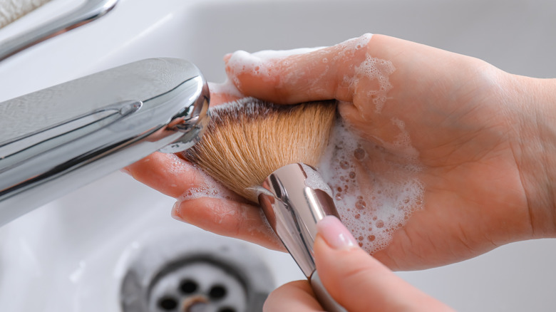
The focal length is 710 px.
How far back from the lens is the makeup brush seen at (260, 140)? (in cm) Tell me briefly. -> Maybe 24.0 centimeters.
